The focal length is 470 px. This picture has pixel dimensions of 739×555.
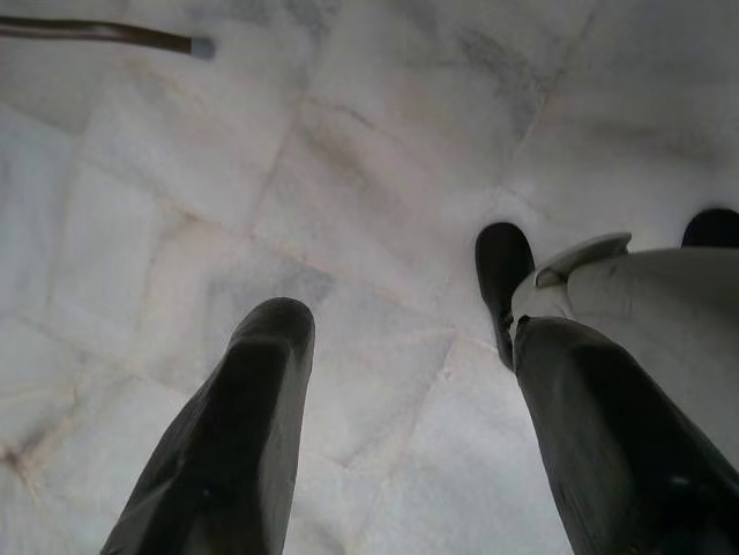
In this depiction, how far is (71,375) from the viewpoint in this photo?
2.310 ft

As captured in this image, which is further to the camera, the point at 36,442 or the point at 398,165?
the point at 36,442

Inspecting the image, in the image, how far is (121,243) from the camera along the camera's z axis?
67.0cm

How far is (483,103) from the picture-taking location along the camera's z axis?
58.0 centimetres

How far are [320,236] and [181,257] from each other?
20.2cm

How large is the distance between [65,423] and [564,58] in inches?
34.01

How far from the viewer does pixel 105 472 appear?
712mm

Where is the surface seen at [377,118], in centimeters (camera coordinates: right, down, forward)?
(0.4, -20.1, 60.1)

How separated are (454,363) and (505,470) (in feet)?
0.527

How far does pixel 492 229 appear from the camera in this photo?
1.940 ft

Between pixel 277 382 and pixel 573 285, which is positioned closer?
pixel 277 382

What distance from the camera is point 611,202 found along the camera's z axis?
572 mm

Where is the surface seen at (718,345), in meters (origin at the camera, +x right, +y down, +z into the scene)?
(0.084, 0.017, 0.114)

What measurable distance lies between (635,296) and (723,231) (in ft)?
1.634

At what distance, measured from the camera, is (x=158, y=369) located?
683 mm

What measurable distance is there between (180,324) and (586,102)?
608mm

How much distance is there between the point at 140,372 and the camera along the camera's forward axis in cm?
68.8

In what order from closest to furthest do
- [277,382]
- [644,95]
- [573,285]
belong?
[277,382] < [573,285] < [644,95]

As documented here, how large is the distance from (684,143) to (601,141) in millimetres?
93

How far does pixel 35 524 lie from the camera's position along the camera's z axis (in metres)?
0.735

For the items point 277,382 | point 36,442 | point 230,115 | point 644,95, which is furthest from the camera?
point 36,442

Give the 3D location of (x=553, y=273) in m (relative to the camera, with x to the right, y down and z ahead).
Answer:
(0.104, -0.002, 0.272)

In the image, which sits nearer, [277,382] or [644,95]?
[277,382]
